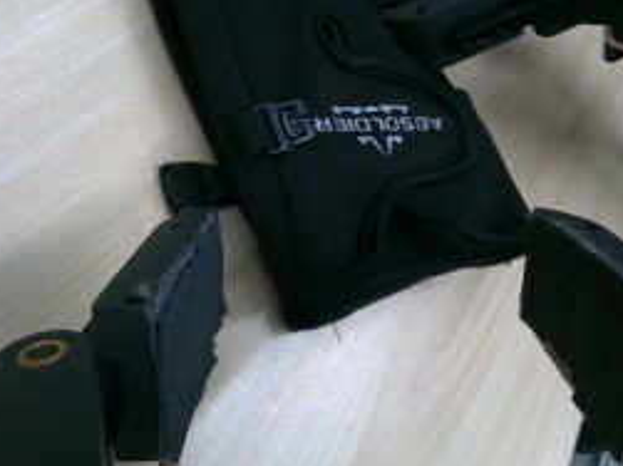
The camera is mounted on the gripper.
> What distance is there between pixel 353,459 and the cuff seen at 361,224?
They're about 63 mm apart.
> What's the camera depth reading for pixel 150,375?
Roughly 67 mm from the viewpoint.
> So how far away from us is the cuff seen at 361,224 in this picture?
Roughly 140 mm from the viewpoint.
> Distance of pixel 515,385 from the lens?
About 185 mm from the camera.
